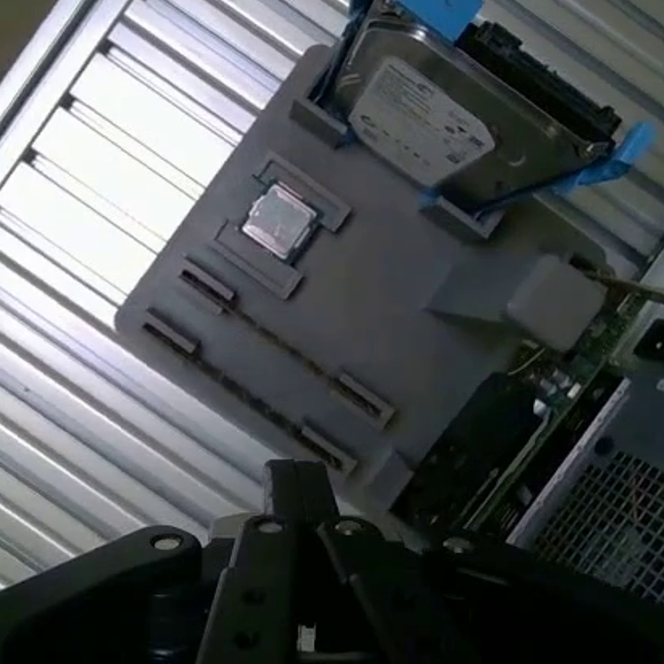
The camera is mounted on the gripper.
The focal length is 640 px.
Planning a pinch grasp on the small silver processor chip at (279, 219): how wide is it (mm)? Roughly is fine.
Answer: I'd estimate 35 millimeters.
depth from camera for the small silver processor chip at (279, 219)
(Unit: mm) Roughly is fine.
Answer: Maybe 356 millimeters.
